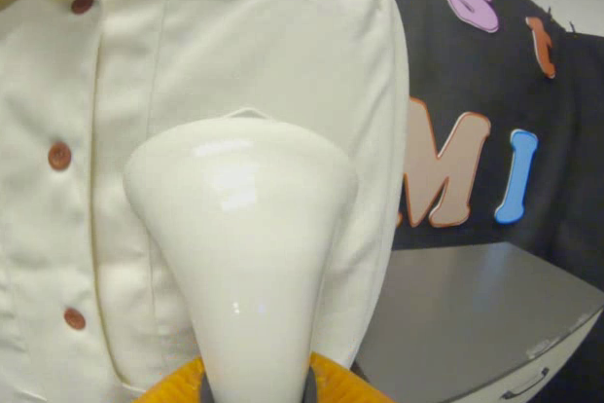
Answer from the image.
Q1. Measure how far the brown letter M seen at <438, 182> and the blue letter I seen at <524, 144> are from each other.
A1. I get 37.4 cm.

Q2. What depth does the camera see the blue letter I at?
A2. It's about 61.7 cm away.

